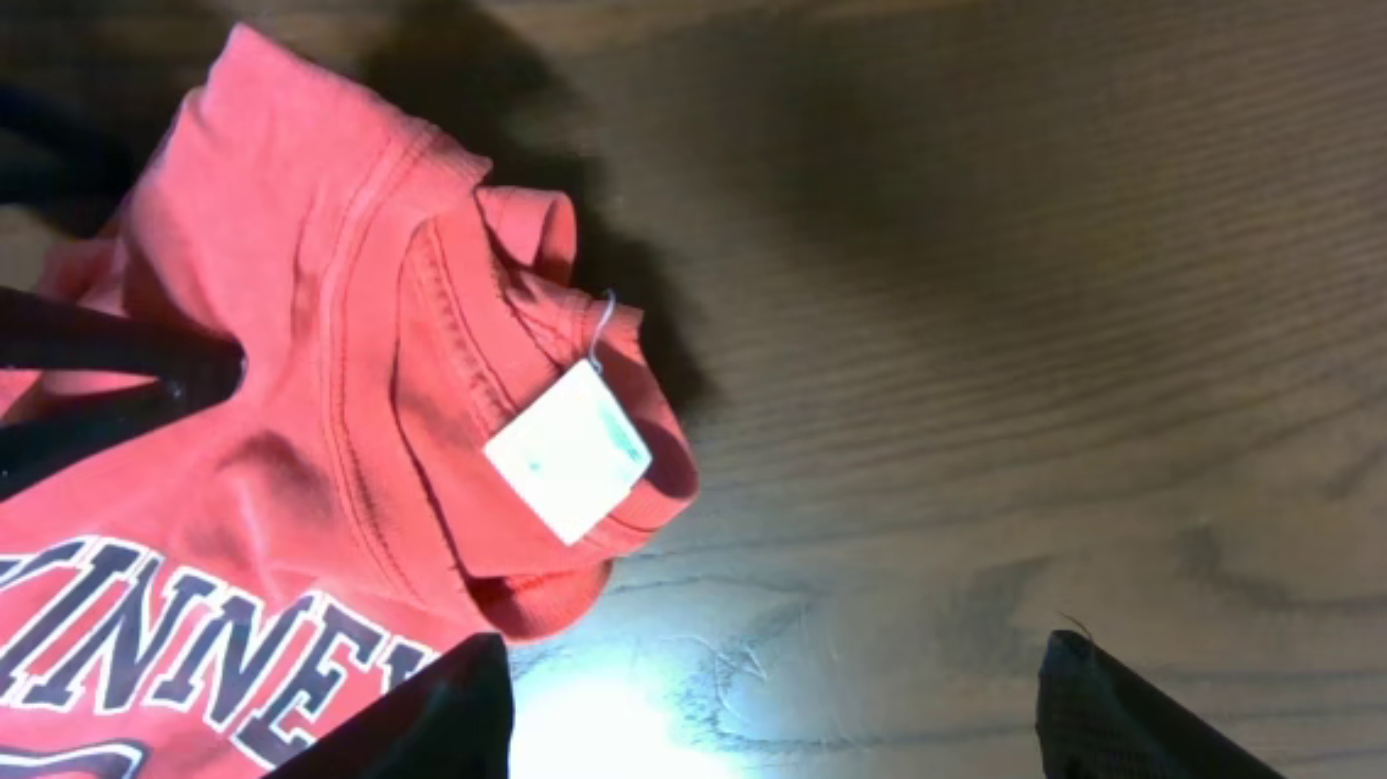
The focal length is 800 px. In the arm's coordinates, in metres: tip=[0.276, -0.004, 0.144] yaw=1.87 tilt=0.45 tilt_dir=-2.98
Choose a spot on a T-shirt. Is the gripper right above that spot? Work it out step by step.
T-shirt: at (255, 560)
Where the gripper would land: (741, 524)
Offset right in the image ≈ -0.122 m
Offset up in the image ≈ -0.003 m
Image right, in the arm's axes = (cos(yaw), sin(yaw)) = (cos(1.87), sin(1.87)) = (-0.295, 0.956)
Image up, in the arm's axes = (-sin(yaw), cos(yaw)) = (-0.956, -0.295)
Move = offset right * image right + offset up * image up = -0.122 * (-0.295, 0.956) + (-0.003) * (-0.956, -0.295) = (0.039, -0.116) m
Goal = tip + move = (0.276, -0.004) + (0.039, -0.116) = (0.315, -0.120) m
Distance to move = sqrt(0.039^2 + (-0.116)^2) = 0.122 m
Lined up (within 0.02 m)? 0.122 >= 0.02, so no
